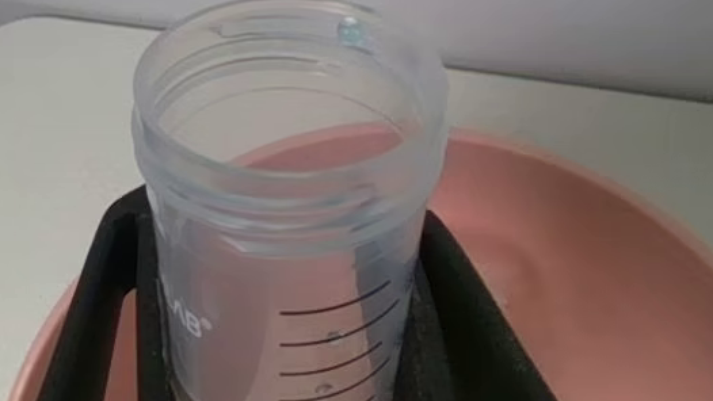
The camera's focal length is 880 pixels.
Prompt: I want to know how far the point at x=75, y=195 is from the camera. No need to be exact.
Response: Approx. 11 in.

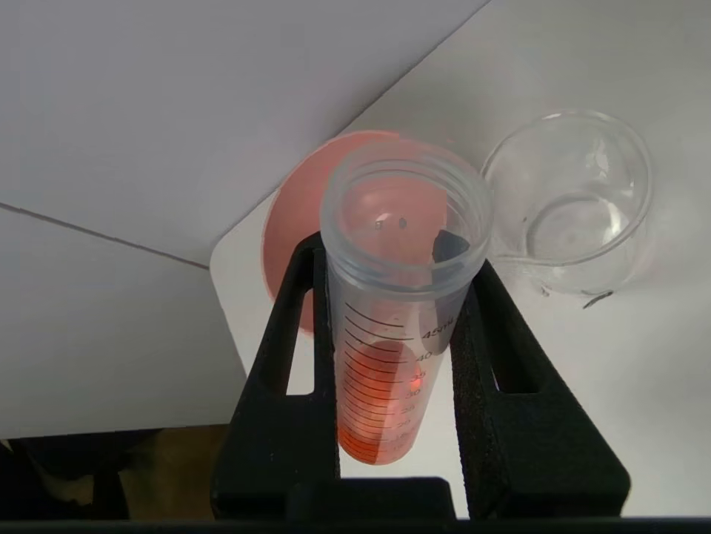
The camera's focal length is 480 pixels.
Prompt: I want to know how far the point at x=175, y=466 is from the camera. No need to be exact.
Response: Approx. 59 in.

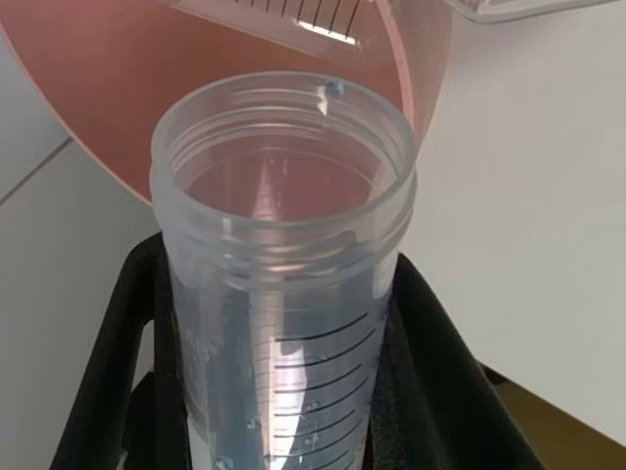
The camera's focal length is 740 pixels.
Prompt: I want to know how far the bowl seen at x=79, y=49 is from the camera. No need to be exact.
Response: Approx. 10 in.

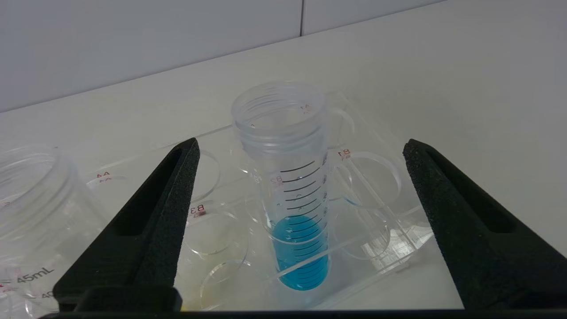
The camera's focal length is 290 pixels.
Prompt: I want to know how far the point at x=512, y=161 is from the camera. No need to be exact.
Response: Approx. 9 in.

